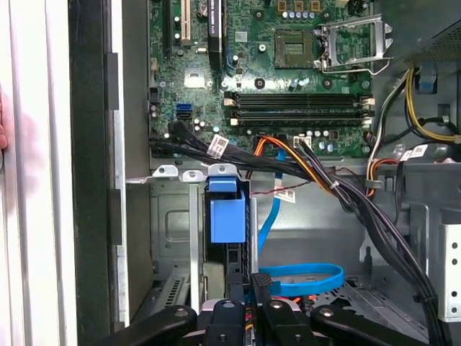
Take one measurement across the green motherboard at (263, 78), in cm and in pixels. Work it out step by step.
Real size ~ 24.3 cm
Edge pixels: (150, 78), (370, 78)
Apparent size = 370 - 150 = 220 px
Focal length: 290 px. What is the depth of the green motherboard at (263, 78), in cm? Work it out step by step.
Distance = focal length * real size / apparent size = 290 * 24.3 / 220 = 32.0 cm
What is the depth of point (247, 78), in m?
0.313
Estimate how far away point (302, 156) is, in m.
0.276
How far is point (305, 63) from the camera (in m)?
0.312
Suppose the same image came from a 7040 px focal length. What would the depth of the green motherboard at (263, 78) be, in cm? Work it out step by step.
Distance = focal length * real size / apparent size = 7040 * 24.3 / 220 = 777.6 cm
